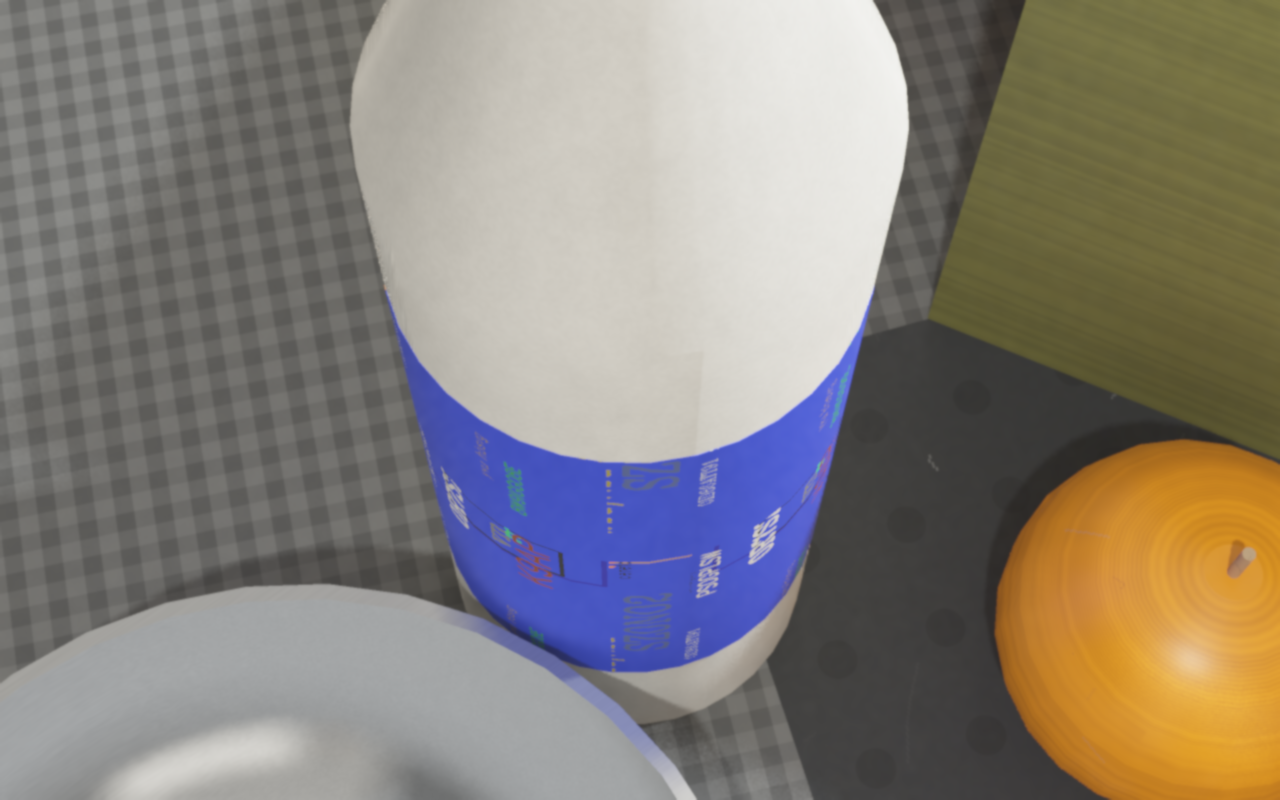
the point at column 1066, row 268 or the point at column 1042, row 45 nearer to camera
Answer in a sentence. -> Comparing the point at column 1066, row 268 with the point at column 1042, row 45, the nearer to the camera is the point at column 1042, row 45.
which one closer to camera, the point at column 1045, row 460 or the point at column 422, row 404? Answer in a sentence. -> Looking at the point at column 1045, row 460 and the point at column 422, row 404, what sits nearer the lens is the point at column 422, row 404.
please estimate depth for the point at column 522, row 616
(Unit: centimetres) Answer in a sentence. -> In this image, the depth of the point at column 522, row 616 is roughly 37.6 cm.
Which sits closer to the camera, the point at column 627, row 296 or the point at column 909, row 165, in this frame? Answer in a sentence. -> For the point at column 627, row 296 versus the point at column 909, row 165, closer to the camera is the point at column 627, row 296.
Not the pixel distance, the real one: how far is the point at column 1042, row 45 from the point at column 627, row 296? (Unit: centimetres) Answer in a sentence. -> The segment joining the point at column 1042, row 45 and the point at column 627, row 296 has a length of 14.1 cm.
